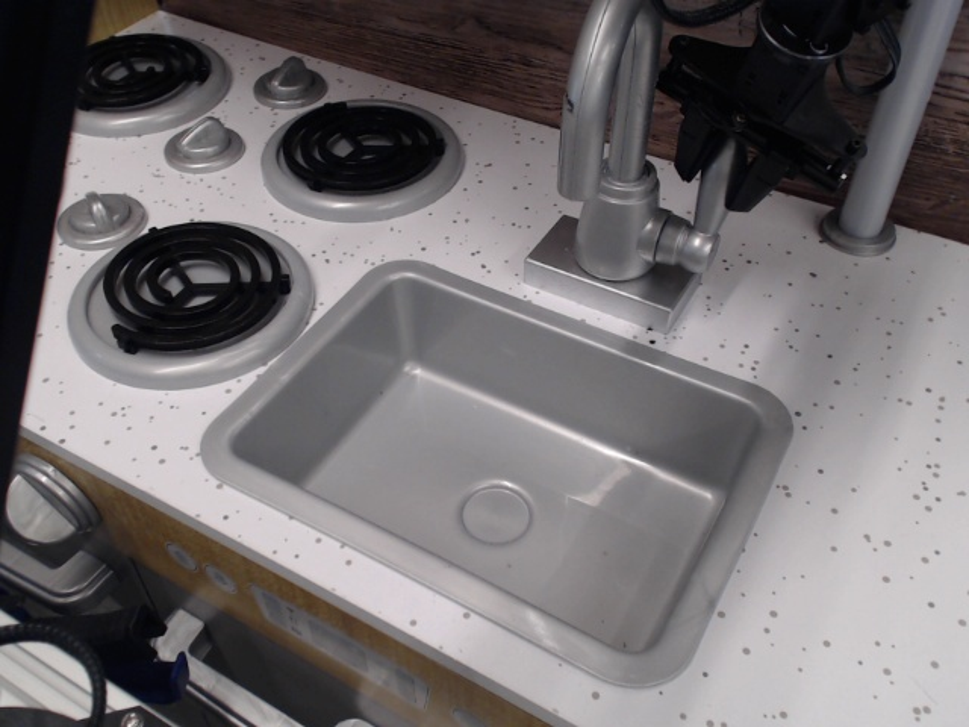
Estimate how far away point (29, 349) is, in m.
0.149
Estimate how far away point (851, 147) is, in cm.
41.7
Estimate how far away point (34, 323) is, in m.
0.147
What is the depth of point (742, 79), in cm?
41.3
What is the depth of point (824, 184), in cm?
43.8
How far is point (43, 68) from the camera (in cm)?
12.7
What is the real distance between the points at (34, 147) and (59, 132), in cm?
0.4
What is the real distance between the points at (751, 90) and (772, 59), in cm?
2.1
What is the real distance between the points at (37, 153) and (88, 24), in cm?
2.0
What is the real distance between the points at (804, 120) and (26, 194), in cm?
36.8
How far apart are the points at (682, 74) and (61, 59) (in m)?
0.371
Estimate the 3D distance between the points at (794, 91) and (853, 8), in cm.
4.4
